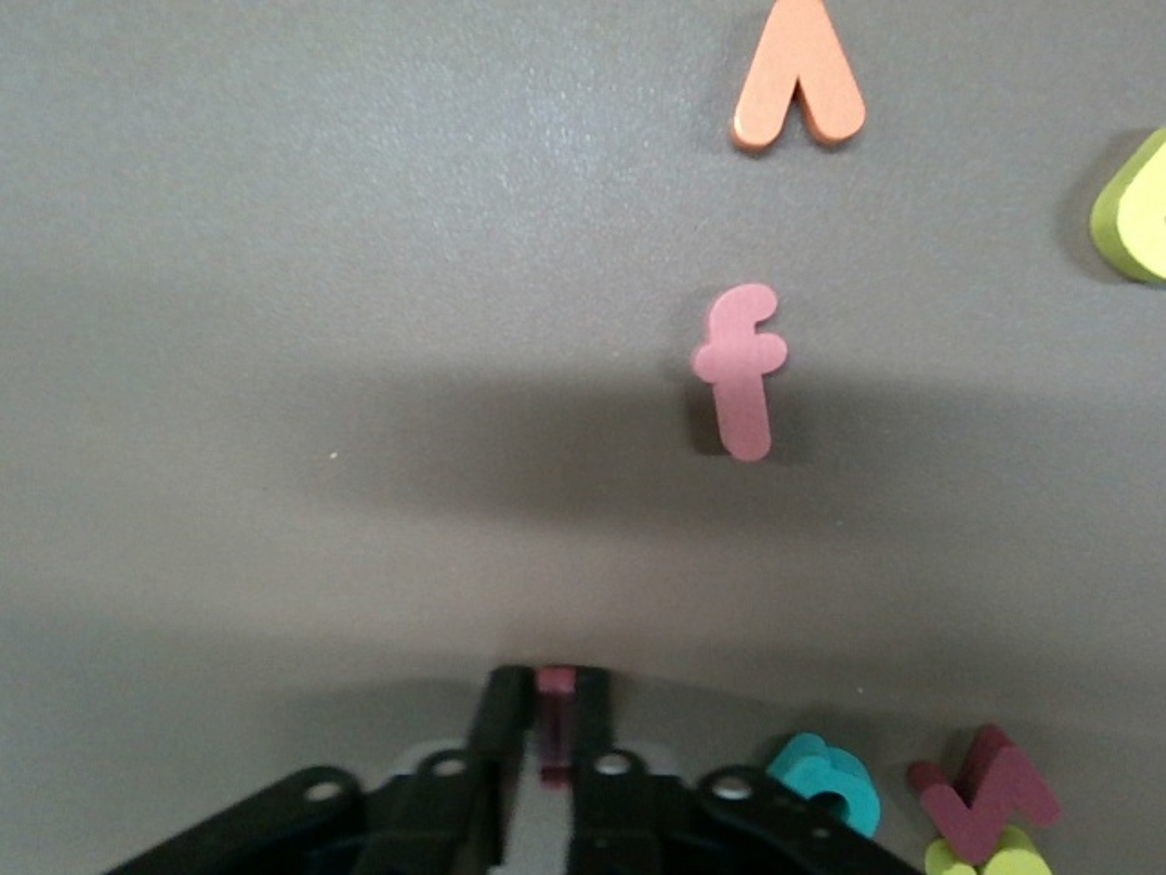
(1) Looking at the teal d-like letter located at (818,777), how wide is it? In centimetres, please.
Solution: 1.1 cm wide.
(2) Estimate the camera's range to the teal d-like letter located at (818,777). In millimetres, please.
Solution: Roughly 149 mm from the viewpoint.
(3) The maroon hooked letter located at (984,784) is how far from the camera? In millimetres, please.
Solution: Roughly 149 mm from the viewpoint.
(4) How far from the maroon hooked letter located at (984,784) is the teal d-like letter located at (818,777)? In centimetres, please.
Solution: Roughly 3.5 cm in a straight line.
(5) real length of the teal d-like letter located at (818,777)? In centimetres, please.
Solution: close to 2.4 cm
